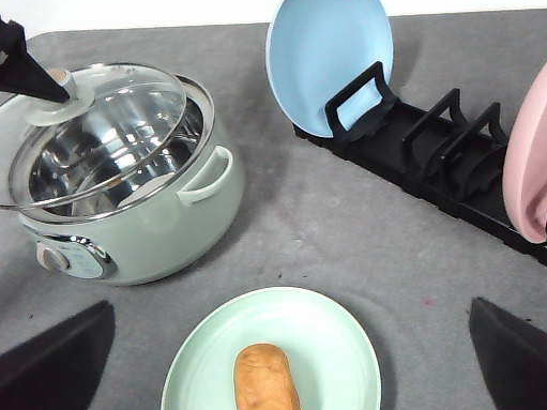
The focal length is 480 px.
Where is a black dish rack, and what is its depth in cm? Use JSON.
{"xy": [440, 160], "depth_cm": 50.8}
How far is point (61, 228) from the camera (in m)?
0.475
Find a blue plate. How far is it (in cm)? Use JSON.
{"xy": [329, 31], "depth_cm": 62.8}
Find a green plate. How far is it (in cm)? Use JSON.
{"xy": [327, 345], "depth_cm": 46.7}
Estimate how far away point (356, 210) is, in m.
0.579
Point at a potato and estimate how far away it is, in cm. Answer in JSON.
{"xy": [267, 398], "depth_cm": 40.3}
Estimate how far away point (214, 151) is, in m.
0.519
